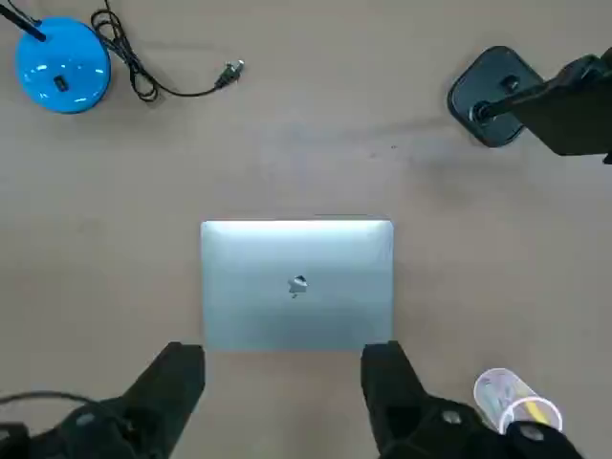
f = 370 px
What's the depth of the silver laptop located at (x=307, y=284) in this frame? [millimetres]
about 592 millimetres
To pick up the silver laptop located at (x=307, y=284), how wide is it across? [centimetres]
about 21.1 centimetres
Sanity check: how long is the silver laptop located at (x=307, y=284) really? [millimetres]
about 304 millimetres
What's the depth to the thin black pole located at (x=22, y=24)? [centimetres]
about 49.6 centimetres
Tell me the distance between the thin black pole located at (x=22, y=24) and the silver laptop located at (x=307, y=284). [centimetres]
about 53.7 centimetres
